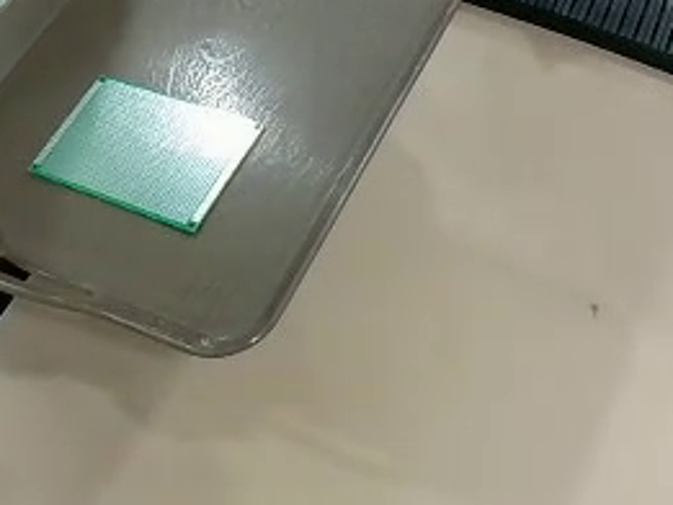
- pixel (612, 173) distance from lens: 29.6 inches
- est. distance the dark brown tray @ (292, 3) to pixel (315, 68): 2.5 inches
- the dark brown tray @ (292, 3) distance from lens: 24.2 inches
- range pixel (612, 173) to pixel (256, 163): 13.4 inches
